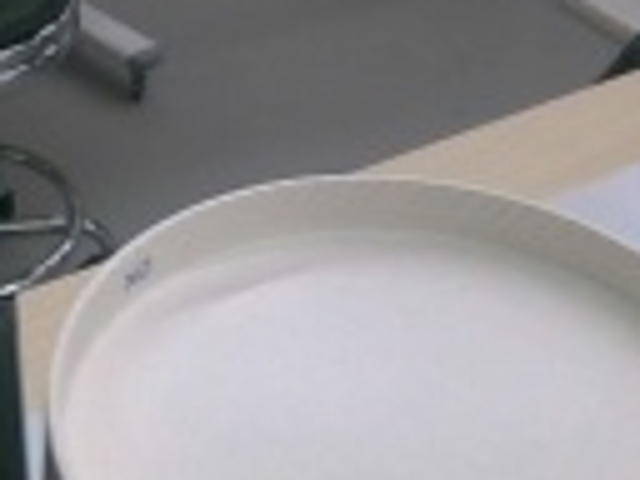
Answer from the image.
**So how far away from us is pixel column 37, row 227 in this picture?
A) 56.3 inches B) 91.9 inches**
A) 56.3 inches

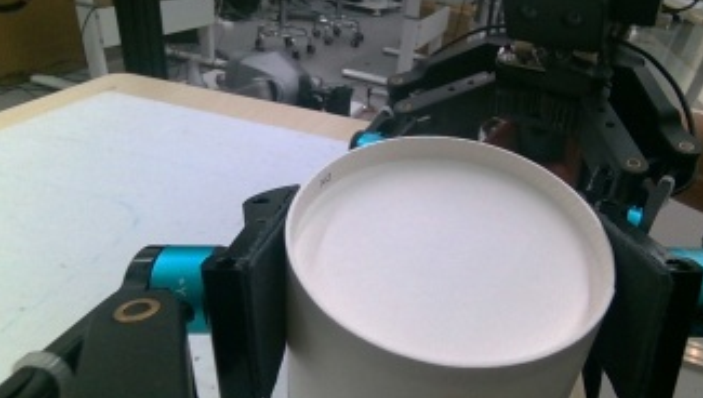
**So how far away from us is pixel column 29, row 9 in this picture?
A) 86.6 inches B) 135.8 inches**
A) 86.6 inches

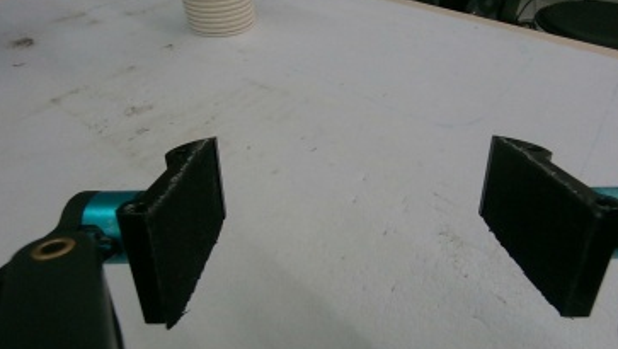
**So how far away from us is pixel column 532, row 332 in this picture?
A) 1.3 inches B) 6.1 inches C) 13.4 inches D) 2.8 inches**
B) 6.1 inches

